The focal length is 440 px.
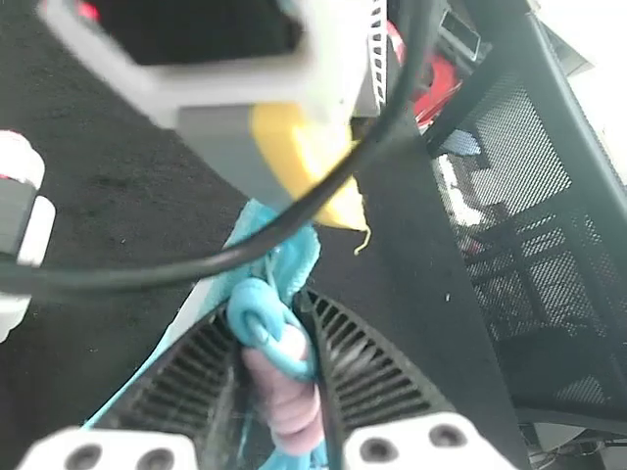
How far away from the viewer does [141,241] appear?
30.0cm

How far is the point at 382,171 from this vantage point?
48.0cm

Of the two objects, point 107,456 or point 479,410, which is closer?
point 107,456

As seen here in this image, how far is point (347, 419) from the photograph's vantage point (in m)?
0.087

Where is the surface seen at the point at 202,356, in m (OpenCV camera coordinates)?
(-0.023, 0.028, 0.098)

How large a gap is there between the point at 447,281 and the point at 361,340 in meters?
0.387

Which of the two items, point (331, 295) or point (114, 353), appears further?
point (331, 295)

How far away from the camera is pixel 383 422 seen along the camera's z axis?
0.088m

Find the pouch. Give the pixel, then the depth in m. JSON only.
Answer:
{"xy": [285, 258], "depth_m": 0.131}

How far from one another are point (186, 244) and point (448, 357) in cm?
27.1

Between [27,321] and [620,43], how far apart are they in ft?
6.279

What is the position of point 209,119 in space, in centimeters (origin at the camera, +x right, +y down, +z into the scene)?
(-1.7, -1.8, 7.6)

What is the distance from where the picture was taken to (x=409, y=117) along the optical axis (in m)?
0.559

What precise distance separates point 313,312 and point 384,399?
0.033 m

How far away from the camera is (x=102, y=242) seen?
0.285m

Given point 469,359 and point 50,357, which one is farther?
point 469,359

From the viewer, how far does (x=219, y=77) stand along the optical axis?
0.235ft

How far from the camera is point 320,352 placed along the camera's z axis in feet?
0.345
